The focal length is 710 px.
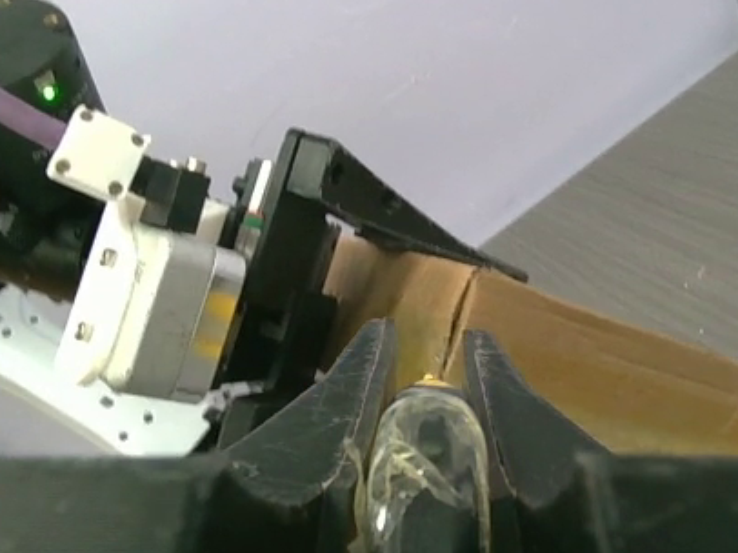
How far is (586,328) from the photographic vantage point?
0.239 meters

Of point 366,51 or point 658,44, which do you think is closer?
point 366,51

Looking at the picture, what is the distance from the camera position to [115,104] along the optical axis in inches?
26.46

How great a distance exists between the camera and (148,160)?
191 millimetres

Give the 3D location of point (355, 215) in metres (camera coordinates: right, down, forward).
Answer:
(-0.004, -0.021, 0.247)

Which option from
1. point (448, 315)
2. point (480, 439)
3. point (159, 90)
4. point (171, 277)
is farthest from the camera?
point (159, 90)

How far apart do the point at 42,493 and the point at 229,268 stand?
16.3 centimetres

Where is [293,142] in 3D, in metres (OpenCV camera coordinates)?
(-0.024, -0.044, 0.237)

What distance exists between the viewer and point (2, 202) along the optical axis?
258 millimetres

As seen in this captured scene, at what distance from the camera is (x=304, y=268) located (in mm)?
249

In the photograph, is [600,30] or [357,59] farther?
[600,30]

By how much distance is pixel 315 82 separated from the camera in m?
0.721

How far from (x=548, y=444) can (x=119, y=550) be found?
0.204 ft

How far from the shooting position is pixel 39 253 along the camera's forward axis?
0.916 ft

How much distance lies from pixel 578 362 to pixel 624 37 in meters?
0.690

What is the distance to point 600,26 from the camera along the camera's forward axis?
0.797m

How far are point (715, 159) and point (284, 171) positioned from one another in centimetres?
56.8

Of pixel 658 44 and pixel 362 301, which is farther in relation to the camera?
pixel 658 44

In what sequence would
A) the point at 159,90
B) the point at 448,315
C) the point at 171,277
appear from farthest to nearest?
the point at 159,90, the point at 448,315, the point at 171,277

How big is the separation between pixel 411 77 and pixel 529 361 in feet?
1.864

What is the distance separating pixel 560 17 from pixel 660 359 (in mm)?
627

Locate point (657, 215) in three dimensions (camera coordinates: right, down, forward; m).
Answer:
(0.271, -0.057, 0.646)

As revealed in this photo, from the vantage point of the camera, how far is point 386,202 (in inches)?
10.24
